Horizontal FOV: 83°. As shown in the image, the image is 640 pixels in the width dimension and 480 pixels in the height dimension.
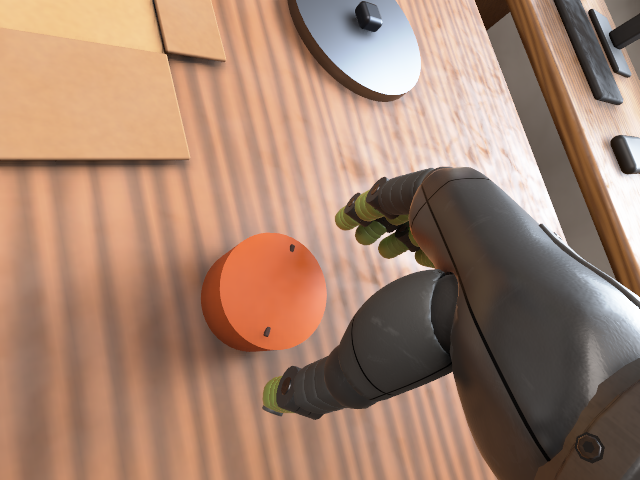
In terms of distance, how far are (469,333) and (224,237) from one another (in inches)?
7.13

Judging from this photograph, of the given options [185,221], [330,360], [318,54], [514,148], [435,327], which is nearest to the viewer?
[435,327]

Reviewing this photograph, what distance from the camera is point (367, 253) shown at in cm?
29.6

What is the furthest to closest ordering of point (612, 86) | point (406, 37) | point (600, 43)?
1. point (600, 43)
2. point (612, 86)
3. point (406, 37)

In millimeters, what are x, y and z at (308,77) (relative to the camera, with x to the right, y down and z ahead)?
(-10, -141, 315)

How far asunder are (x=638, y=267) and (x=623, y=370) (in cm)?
84.2

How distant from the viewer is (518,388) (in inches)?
2.66

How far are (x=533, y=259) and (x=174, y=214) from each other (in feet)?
0.64

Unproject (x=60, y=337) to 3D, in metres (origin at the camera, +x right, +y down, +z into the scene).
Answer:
(-0.124, 0.047, 0.174)

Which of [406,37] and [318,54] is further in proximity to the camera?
[406,37]

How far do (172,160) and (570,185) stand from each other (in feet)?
8.34

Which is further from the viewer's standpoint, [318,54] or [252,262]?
[318,54]

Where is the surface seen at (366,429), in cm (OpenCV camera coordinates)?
(3.2, 13.1, 25.1)

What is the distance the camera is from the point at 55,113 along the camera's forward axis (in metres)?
0.19

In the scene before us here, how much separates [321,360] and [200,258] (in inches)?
4.62

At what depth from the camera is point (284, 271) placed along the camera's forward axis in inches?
8.05

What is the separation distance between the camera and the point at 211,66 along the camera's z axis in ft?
0.87

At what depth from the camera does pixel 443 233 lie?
108 mm

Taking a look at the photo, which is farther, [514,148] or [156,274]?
[514,148]

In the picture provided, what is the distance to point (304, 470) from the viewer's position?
0.22 metres

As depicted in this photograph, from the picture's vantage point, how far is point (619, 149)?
0.78m

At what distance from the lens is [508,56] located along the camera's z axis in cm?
237.0
